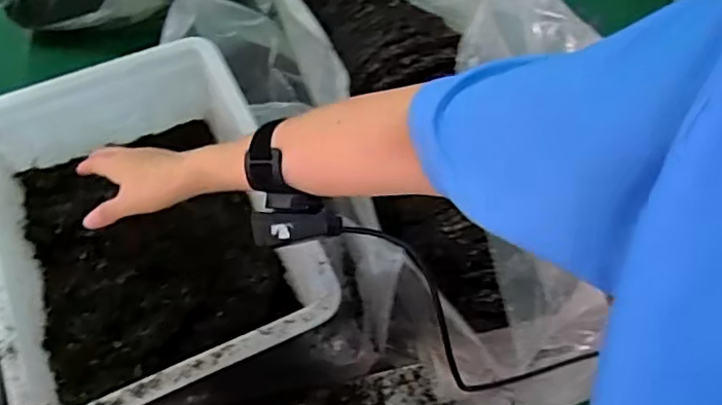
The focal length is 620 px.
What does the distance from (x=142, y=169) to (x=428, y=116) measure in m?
0.282

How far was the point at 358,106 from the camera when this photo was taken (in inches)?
16.89

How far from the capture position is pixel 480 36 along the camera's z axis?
2.496 feet

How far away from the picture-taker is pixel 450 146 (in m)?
0.361

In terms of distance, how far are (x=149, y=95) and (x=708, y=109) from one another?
23.42 inches

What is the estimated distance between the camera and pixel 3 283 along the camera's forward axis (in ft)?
1.747

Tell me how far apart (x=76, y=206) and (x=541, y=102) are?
0.501m

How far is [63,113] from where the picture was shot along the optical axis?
66.2 cm

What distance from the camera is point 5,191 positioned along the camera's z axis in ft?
2.067

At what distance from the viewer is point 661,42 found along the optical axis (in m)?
0.268

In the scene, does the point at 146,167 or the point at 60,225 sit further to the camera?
the point at 60,225

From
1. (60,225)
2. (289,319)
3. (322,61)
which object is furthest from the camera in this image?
(322,61)

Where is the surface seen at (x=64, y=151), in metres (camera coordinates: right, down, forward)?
(-0.340, -0.058, 0.696)

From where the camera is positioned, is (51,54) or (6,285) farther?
(51,54)

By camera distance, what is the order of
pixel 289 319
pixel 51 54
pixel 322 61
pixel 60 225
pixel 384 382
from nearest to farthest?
pixel 289 319 < pixel 60 225 < pixel 384 382 < pixel 322 61 < pixel 51 54

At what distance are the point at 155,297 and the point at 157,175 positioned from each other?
126 mm

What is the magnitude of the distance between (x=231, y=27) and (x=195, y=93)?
0.843 ft

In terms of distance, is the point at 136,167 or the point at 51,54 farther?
the point at 51,54

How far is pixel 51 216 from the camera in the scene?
63.2 cm

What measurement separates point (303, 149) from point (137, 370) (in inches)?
10.52

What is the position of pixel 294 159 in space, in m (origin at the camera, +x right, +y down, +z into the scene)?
(-0.050, -0.032, 0.459)

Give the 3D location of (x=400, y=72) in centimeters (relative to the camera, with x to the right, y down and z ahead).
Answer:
(4.9, -16.4, 78.5)

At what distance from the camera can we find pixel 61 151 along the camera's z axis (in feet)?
2.271
